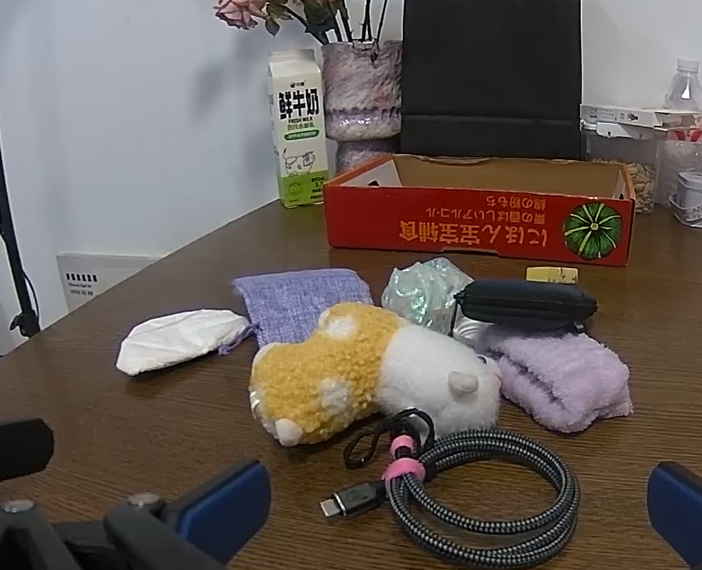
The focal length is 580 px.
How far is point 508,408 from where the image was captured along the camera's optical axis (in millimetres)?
333

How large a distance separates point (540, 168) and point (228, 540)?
0.73 m

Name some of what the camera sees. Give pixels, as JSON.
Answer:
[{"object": "coiled grey braided cable", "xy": [484, 500]}]

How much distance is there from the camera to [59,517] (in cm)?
27.3

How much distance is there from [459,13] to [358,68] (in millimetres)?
165

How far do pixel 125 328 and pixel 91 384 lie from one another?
0.334ft

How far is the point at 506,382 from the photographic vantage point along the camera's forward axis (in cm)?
33.4

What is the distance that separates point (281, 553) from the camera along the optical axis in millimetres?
244

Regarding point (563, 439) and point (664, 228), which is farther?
point (664, 228)

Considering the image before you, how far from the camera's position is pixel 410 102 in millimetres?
809

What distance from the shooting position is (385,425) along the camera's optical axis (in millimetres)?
309

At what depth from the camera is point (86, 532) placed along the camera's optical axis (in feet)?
0.27

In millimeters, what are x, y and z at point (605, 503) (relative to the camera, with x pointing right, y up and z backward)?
(120, -106, -246)

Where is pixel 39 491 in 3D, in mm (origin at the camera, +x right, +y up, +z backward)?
(-192, -116, -296)

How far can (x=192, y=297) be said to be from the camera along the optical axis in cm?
56.0

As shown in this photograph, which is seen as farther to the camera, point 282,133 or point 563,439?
point 282,133

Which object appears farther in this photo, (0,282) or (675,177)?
(0,282)

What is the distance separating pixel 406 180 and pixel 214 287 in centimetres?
36.5
